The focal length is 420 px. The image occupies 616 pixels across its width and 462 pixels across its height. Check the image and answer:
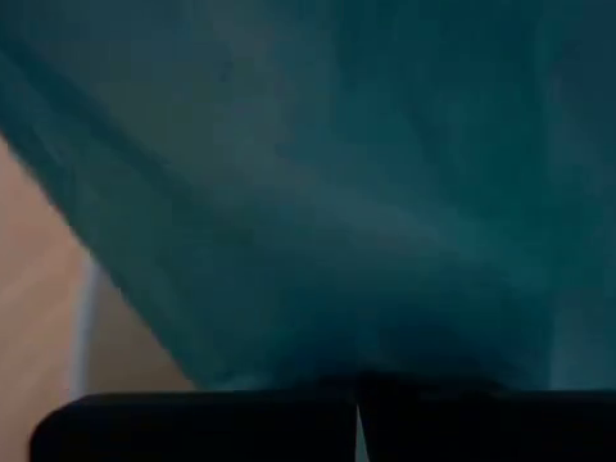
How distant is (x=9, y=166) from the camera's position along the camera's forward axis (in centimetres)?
45.4

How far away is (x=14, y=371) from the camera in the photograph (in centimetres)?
35.0

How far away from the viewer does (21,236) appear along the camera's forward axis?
41.6 cm

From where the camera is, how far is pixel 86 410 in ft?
0.12

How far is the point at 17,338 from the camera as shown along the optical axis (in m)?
0.36

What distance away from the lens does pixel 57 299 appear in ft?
1.30

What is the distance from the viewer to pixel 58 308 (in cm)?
39.3

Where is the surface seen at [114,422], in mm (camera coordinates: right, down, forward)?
(-17, 16, 36)

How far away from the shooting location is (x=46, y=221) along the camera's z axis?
0.44 meters

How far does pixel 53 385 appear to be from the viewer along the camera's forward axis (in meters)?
0.35
